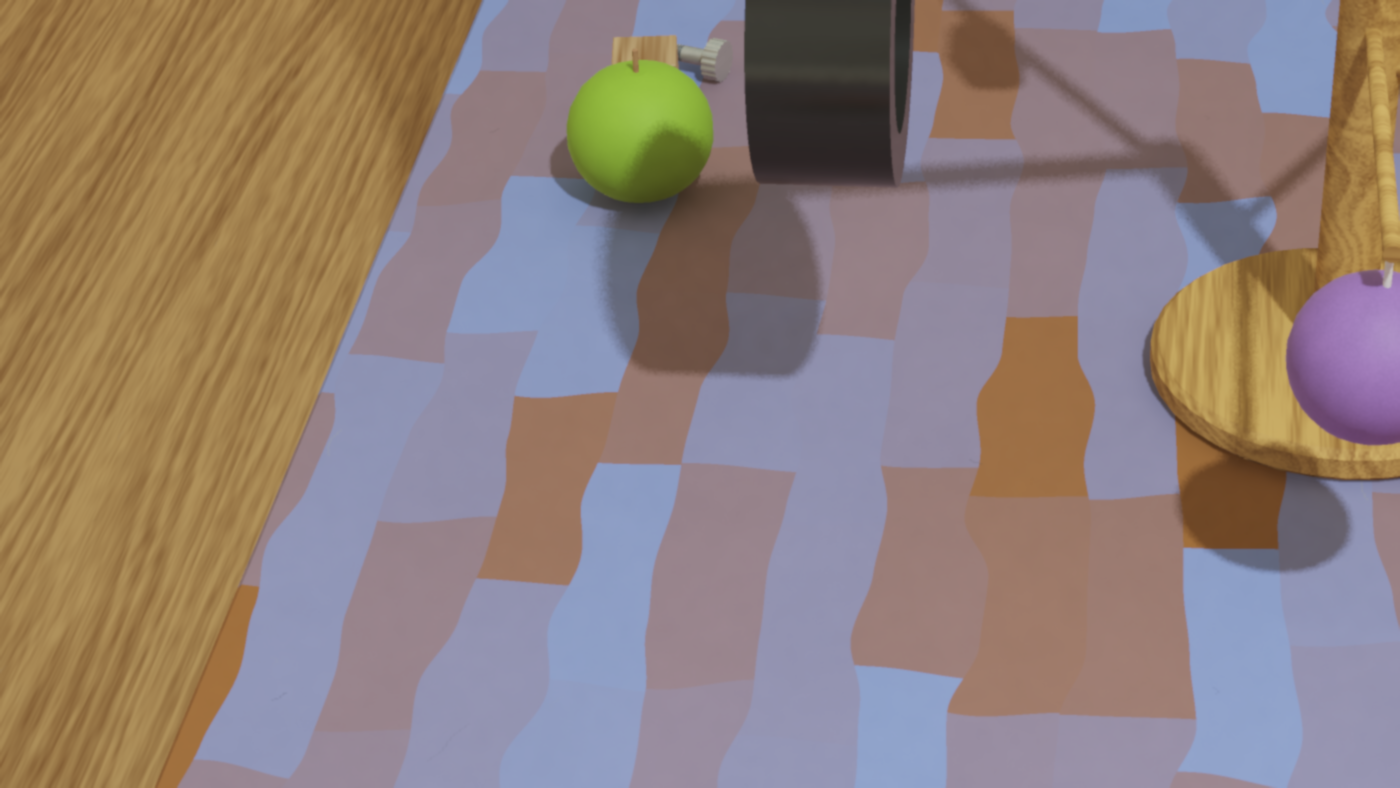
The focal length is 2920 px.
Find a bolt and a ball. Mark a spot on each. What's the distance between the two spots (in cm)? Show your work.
Bolt: at (709, 58), depth ≈ 132.9 cm
Ball: at (1349, 358), depth ≈ 91.9 cm
Gap across the image ≈ 24.5 cm
Depth gap = 132.9 − 91.9 = 41.0 cm
Straight-line distance = √(gap across the image² + depth gap²) = √(24.5² + 41.0²) = 47.8 cm
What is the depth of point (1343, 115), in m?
1.05
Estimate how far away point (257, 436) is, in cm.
231.4
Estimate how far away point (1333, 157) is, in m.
1.07
